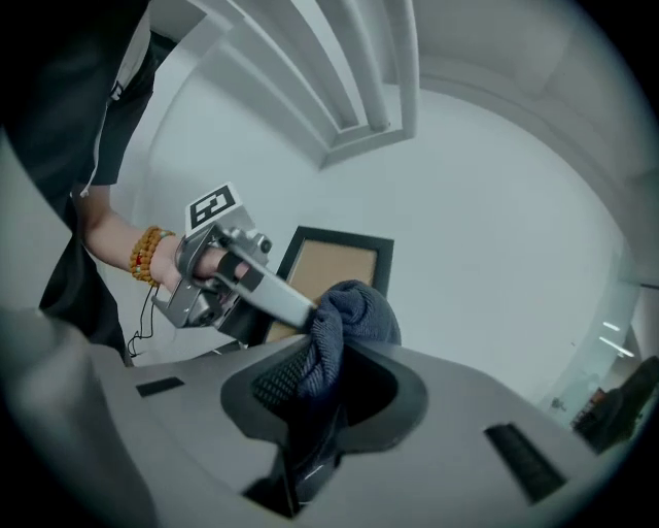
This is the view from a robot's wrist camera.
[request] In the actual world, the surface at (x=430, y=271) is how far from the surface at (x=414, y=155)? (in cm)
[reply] 67.8 centimetres
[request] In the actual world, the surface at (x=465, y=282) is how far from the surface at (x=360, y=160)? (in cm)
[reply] 92.7 centimetres
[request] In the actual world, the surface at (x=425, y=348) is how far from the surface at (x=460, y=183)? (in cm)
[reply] 90.8 centimetres
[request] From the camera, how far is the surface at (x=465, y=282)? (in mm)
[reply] 619 millimetres
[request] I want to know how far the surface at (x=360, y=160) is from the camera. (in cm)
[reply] 89.4 centimetres
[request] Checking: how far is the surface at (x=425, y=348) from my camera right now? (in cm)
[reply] 69.2 centimetres
